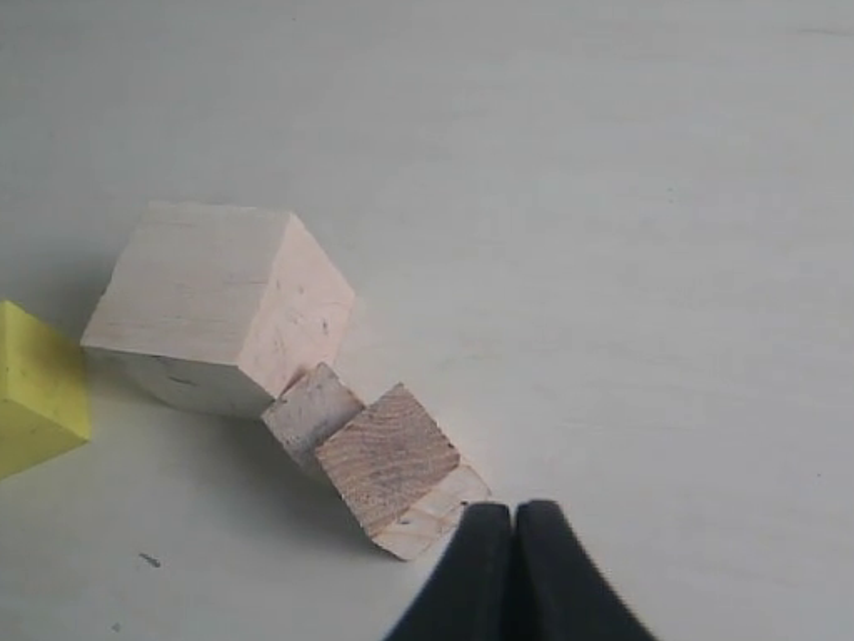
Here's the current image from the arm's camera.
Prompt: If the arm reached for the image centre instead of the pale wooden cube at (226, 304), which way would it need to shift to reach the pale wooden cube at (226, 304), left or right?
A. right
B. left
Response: B

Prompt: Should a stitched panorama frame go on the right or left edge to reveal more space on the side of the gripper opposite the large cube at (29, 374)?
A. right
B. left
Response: A

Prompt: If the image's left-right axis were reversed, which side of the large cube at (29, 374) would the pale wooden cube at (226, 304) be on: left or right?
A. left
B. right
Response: A

